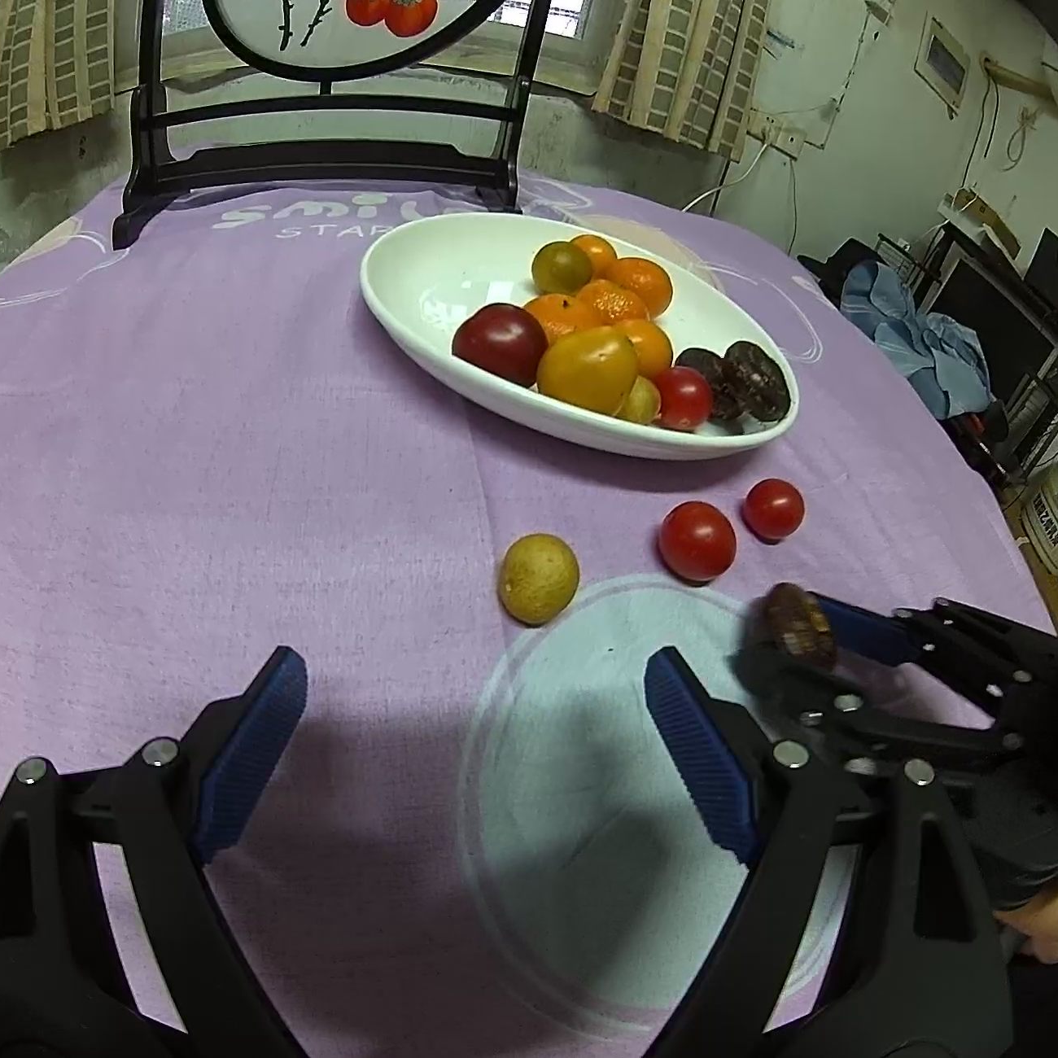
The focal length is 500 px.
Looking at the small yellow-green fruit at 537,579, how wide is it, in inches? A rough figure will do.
The small yellow-green fruit at 537,579: about 1 inch.

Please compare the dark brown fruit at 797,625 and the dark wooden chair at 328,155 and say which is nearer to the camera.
Looks like the dark brown fruit.

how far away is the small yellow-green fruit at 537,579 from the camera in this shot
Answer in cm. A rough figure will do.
Depth: 15 centimeters.

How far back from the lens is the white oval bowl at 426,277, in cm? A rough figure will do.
27 centimeters or so.

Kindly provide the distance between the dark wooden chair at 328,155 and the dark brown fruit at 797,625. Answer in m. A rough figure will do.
0.48 meters

